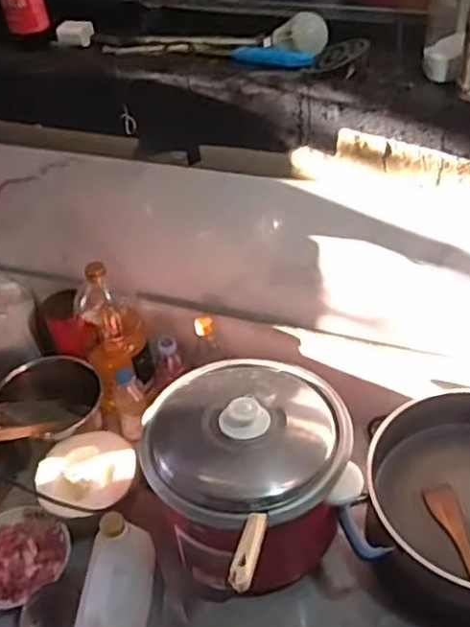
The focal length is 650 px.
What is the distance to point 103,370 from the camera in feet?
4.014

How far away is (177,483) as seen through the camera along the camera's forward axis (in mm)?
856

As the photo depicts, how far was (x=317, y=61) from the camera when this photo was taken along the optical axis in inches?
36.66

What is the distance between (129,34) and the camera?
1.078m

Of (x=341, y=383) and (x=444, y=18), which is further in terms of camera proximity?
(x=341, y=383)

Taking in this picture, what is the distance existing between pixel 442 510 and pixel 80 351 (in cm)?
71.2

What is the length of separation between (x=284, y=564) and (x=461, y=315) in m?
0.497

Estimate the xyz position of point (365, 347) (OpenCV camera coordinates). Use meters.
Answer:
(0.227, 0.060, 1.114)

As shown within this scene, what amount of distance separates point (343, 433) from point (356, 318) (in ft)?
0.810

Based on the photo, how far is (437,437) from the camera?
104.5 cm

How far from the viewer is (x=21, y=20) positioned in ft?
3.341

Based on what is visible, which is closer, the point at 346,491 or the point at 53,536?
the point at 346,491

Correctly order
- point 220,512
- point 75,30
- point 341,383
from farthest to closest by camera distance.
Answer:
point 341,383, point 75,30, point 220,512

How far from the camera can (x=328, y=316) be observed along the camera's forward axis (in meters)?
1.117

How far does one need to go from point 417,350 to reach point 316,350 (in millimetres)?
176

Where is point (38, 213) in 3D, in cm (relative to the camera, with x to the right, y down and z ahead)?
(-37.2, -18.8, 126.1)

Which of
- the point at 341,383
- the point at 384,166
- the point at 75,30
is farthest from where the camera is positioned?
the point at 341,383

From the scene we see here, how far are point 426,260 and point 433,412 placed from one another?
26.1 centimetres

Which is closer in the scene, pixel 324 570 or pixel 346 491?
pixel 346 491

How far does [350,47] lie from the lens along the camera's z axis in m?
0.920

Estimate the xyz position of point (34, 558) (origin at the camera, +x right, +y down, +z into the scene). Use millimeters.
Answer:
(-320, 392, 1027)

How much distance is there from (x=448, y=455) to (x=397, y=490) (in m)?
0.108

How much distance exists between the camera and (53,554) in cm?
104.9
